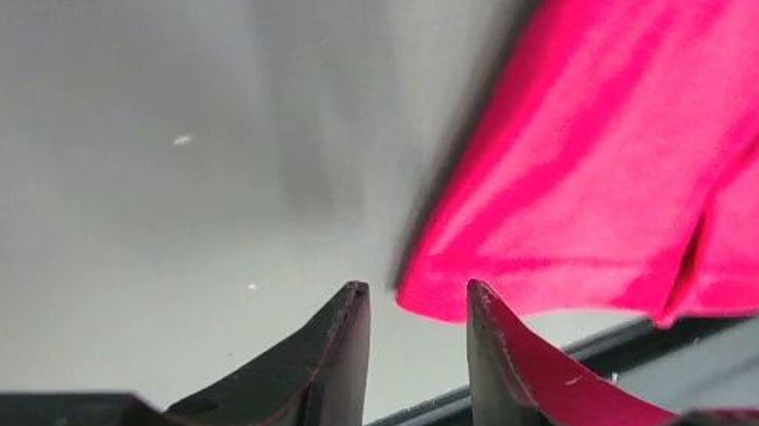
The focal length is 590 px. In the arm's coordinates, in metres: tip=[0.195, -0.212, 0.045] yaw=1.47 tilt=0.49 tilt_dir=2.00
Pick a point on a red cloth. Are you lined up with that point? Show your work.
Red cloth: pixel (688, 108)
Where the gripper would land: (368, 221)
Error right in the image ≈ 0.110 m
Error up in the image ≈ 0.017 m
Image right, in the arm's axes = (cos(yaw), sin(yaw)) = (cos(1.47), sin(1.47)) = (0.101, 0.995)
Image up, in the arm's axes = (-sin(yaw), cos(yaw)) = (-0.995, 0.101)
Move = error right × image right + error up × image up = 0.110 × (0.101, 0.995) + 0.017 × (-0.995, 0.101) = (-0.006, 0.111) m
Target = tip + move = (0.195, -0.212) + (-0.006, 0.111) = (0.189, -0.101) m
Length of the move = √((-0.006)² + 0.111²) = 0.111 m
Lined up (within 0.02 m)? 0.111 ≥ 0.02, so no
